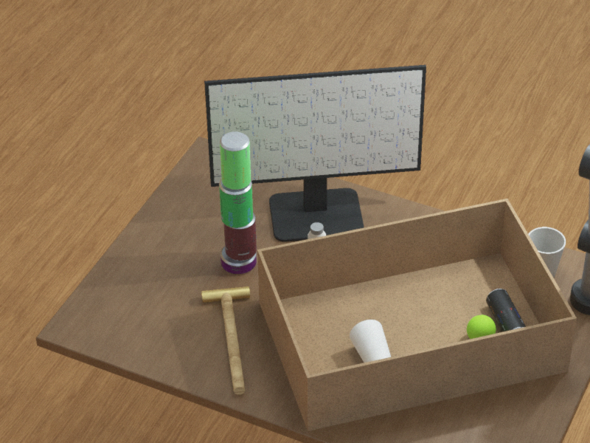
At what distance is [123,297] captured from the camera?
145.63 inches

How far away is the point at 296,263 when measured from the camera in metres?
3.620

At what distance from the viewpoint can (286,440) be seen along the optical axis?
4.371m

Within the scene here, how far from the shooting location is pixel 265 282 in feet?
11.619

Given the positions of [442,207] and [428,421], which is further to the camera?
[442,207]

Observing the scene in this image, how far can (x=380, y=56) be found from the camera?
5.653 m

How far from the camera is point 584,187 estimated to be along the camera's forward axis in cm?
512.7

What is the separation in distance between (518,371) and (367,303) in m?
0.403

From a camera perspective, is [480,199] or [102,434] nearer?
[102,434]

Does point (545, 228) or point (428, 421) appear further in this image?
point (545, 228)

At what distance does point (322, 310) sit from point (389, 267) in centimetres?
19.4

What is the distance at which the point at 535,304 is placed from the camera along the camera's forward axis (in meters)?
3.615

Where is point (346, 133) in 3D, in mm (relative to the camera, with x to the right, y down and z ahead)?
(122, -206, 3724)

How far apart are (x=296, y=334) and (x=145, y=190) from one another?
1647 millimetres

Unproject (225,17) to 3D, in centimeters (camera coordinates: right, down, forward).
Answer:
(-25.6, -74.9, 583.8)

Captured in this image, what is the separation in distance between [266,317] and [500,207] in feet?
1.967

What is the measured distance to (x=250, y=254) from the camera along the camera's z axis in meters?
3.725
